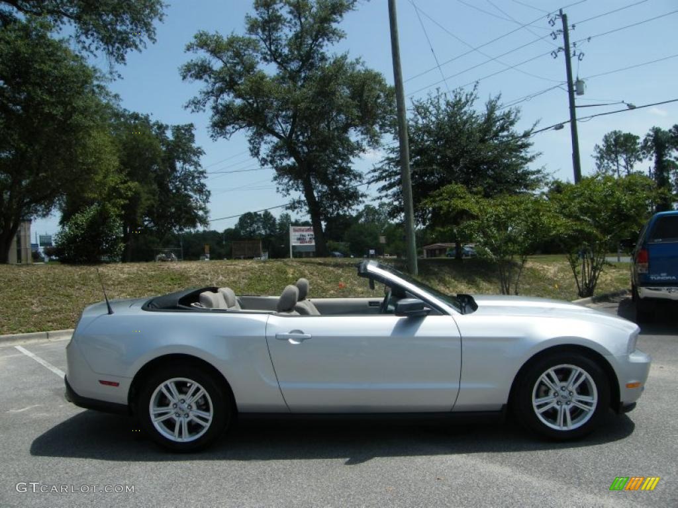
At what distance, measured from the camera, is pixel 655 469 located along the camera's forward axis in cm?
366

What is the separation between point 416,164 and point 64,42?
1208 centimetres

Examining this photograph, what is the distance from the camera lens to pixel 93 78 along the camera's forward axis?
1530 cm

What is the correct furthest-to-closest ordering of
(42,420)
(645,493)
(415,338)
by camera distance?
1. (42,420)
2. (415,338)
3. (645,493)

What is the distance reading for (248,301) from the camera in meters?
5.74

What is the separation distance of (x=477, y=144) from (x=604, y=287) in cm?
672

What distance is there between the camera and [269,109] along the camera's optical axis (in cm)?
2198

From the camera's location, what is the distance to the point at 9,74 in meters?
13.9

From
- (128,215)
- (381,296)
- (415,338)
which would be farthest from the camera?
(128,215)

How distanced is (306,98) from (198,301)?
17.6 m

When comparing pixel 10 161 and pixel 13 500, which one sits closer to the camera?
pixel 13 500

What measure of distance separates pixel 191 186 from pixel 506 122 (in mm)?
35772

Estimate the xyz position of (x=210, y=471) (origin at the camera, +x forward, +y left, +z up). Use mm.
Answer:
(3832, 909, -1535)

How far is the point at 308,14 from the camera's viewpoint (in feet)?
78.2

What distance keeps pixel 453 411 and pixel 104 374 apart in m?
2.70

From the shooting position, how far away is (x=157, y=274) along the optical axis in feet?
49.2

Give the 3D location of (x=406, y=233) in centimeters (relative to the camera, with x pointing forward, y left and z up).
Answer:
(1421, -176, 55)

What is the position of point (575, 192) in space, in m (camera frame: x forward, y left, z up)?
(14.79, -6.43, 1.69)

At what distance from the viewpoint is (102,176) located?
1773 cm

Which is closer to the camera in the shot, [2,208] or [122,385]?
[122,385]

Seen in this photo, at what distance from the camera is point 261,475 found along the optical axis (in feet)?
12.3

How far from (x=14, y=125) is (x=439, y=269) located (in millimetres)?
13841

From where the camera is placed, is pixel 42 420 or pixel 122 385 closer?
pixel 122 385
